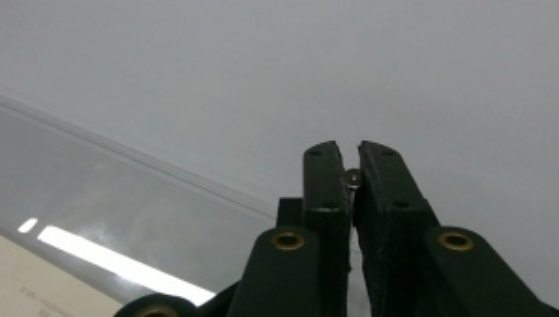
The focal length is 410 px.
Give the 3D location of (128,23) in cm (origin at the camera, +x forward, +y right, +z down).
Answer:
(23.4, -8.4, -7.6)

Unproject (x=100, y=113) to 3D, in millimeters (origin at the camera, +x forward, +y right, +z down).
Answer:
(196, -83, -21)

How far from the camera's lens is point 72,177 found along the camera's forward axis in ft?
0.58

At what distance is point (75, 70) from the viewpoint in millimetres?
213

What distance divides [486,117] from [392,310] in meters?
0.14

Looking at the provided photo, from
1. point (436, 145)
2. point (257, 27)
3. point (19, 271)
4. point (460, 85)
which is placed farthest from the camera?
point (257, 27)

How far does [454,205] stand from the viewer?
0.16m

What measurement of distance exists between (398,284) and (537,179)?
0.412 feet

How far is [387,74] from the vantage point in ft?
0.67

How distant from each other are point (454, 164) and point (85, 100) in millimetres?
173

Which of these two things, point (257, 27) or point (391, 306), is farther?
point (257, 27)

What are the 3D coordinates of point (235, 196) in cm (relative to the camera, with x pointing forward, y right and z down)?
(16.8, -1.7, 1.5)

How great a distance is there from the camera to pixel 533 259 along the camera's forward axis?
14.6 cm

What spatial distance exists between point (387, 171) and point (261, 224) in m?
0.08

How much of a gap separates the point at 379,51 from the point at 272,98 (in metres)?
0.07

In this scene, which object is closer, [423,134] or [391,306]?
[391,306]

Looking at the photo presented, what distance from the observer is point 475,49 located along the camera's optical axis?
21.2cm

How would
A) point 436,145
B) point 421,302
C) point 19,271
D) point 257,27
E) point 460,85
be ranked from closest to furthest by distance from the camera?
1. point 421,302
2. point 19,271
3. point 436,145
4. point 460,85
5. point 257,27

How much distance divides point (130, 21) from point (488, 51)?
0.653 feet

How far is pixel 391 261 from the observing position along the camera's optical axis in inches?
2.98

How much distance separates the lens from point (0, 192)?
174 millimetres

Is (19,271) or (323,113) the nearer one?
(19,271)

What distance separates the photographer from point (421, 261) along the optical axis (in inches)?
2.77
